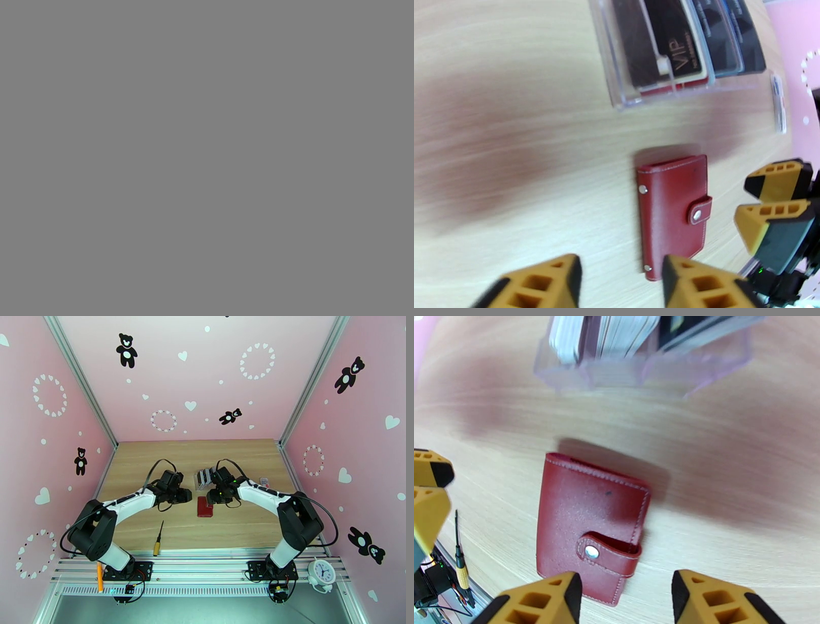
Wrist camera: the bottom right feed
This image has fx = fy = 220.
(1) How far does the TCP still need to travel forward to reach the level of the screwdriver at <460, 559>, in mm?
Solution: Around 90 millimeters.
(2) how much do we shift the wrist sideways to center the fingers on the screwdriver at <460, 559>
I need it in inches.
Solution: Left 10.3 inches.
